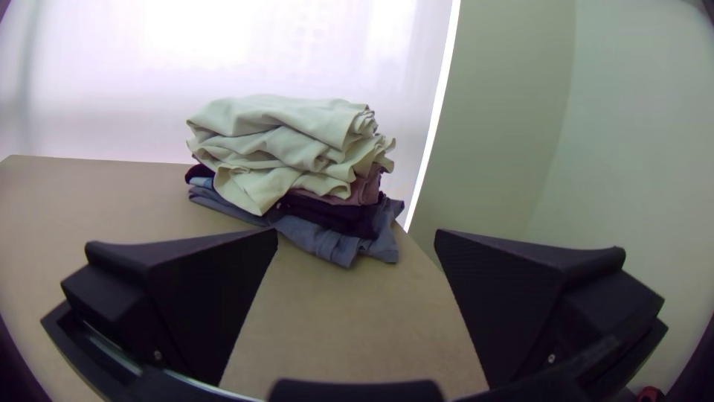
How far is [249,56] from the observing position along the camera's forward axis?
20.05 inches

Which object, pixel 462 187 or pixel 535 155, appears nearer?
pixel 535 155

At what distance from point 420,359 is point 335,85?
23.22 inches

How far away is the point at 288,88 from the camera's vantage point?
1.877 feet

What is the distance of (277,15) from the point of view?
1.621 feet

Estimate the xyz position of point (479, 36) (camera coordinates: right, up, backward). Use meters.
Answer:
(0.368, 0.405, -0.632)

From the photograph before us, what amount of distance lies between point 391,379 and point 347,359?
1.59 inches

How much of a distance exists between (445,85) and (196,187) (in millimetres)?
722

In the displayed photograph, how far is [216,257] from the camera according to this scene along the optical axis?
0.060 metres

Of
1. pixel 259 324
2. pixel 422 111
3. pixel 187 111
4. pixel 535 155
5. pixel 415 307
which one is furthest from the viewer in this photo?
pixel 422 111

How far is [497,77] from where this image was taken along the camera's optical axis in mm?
615

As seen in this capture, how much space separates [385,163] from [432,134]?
0.481m

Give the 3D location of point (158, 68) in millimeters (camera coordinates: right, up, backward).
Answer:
(-468, 239, -426)

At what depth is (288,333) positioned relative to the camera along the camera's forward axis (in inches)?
7.22

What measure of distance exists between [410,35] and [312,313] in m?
0.691

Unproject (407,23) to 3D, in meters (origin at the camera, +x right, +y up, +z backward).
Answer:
(0.137, 0.408, -0.614)

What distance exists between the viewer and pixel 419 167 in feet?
2.700

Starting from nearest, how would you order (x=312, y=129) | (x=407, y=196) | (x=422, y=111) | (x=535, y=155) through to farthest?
(x=312, y=129) < (x=535, y=155) < (x=422, y=111) < (x=407, y=196)

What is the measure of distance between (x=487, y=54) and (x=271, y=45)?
0.594 meters

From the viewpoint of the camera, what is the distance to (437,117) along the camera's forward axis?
77.8cm

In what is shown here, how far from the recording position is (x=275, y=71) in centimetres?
54.5

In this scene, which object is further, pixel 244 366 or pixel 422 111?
pixel 422 111
